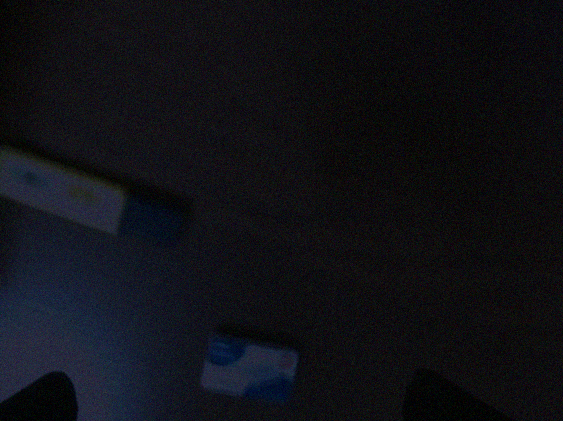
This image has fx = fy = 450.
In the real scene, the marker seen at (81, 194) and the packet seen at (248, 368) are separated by 136 mm, point to point.
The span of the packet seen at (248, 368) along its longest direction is 53 mm.
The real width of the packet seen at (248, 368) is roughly 35 mm.
